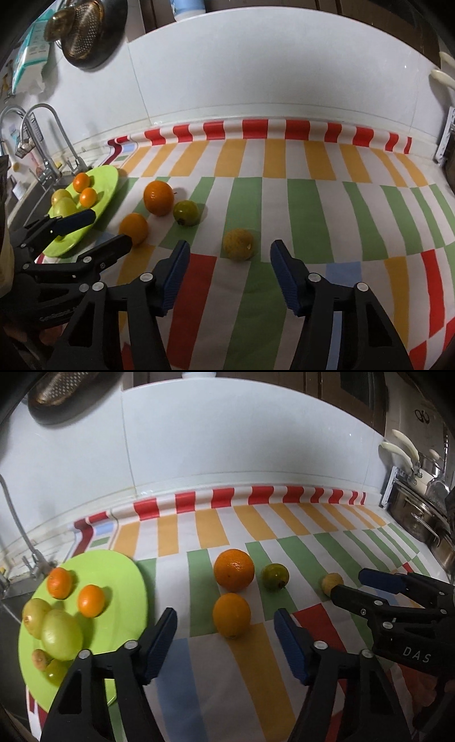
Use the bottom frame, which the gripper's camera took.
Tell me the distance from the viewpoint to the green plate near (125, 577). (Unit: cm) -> Approx. 17.1 centimeters
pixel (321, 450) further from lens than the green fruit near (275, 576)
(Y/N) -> Y
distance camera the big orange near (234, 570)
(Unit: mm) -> Approx. 160 millimeters
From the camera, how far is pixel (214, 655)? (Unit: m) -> Approx. 0.132 meters
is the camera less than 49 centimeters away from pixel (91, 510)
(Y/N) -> Y
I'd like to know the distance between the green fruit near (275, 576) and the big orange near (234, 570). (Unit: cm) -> Approx. 4.2 centimeters
